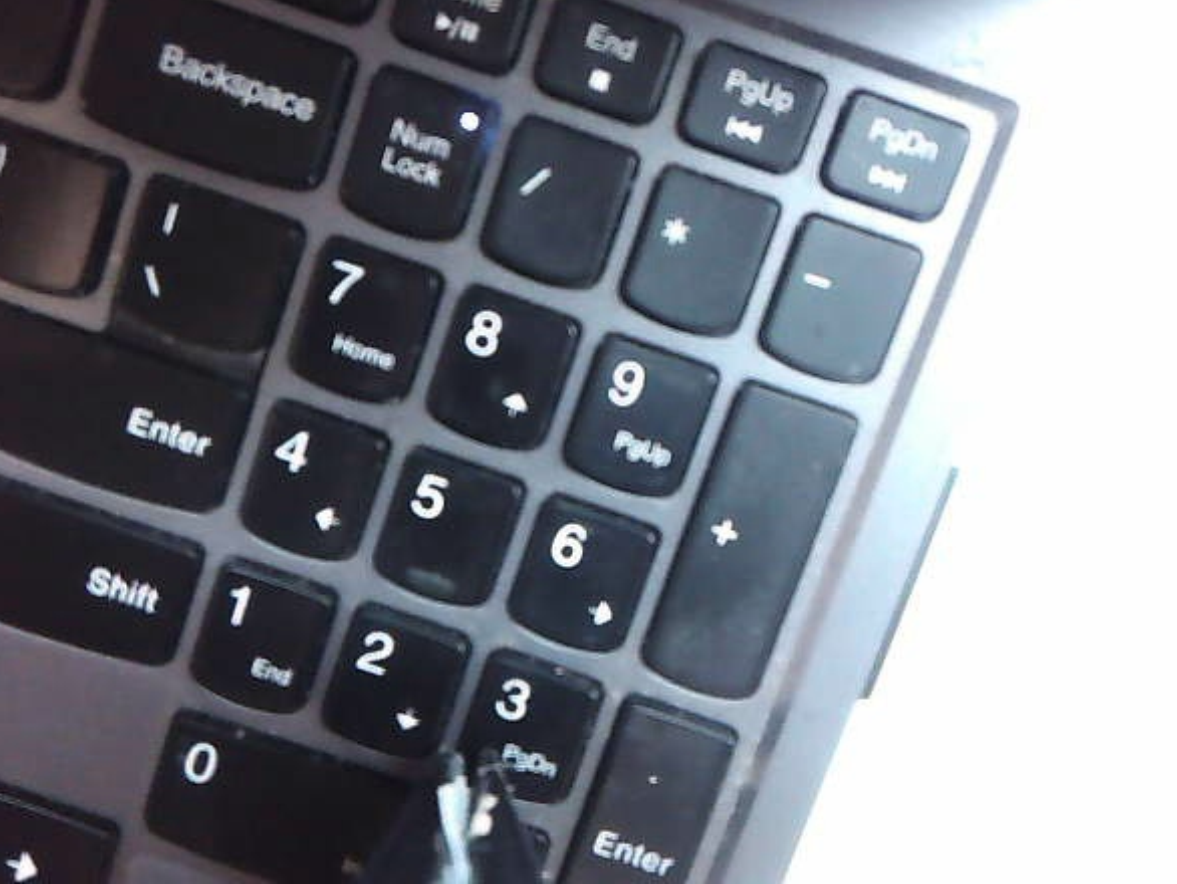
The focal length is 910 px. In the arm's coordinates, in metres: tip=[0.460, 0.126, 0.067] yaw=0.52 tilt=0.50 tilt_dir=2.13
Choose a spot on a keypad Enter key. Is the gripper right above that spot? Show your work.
Keypad Enter key: at (645, 812)
Where the gripper would land: (469, 725)
Error right in the image ≈ 0.020 m
Error up in the image ≈ -0.010 m
Image right, in the arm's axes = (cos(yaw), sin(yaw)) = (cos(0.52), sin(0.52)) = (0.868, 0.497)
Image up, in the arm's axes = (-sin(yaw), cos(yaw)) = (-0.497, 0.868)
Move = error right × image right + error up × image up = 0.020 × (0.868, 0.497) + (-0.010) × (-0.497, 0.868) = (0.022, 0.001) m
New position = tip + move = (0.460, 0.126) + (0.022, 0.001) = (0.482, 0.127) m
Length of the move = √(0.022² + 0.001²) = 0.022 m
Lined up (within 0.02 m)? 0.022 ≥ 0.02, so no
